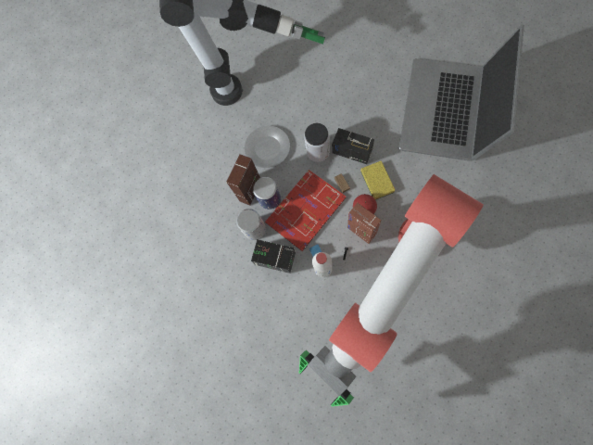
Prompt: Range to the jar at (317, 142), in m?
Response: 1.32

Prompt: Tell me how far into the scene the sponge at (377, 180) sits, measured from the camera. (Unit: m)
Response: 1.39

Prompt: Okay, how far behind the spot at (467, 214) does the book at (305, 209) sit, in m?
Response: 0.59

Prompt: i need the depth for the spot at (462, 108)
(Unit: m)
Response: 1.44

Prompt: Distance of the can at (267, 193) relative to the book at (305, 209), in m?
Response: 0.15

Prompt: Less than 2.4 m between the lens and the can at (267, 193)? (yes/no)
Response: Yes

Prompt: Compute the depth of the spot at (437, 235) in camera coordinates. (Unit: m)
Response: 0.85

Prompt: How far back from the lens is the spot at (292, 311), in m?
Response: 1.33

